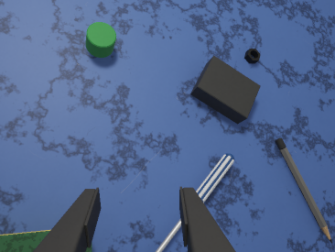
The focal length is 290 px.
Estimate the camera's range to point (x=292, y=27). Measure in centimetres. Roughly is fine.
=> about 41 centimetres
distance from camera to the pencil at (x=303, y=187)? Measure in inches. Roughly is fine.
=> about 13 inches
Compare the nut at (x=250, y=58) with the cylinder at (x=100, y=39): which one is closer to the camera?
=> the cylinder
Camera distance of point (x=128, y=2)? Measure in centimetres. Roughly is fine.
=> about 33 centimetres
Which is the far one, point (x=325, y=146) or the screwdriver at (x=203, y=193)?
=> point (x=325, y=146)
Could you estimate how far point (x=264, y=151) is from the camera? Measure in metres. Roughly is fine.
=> about 0.33 metres
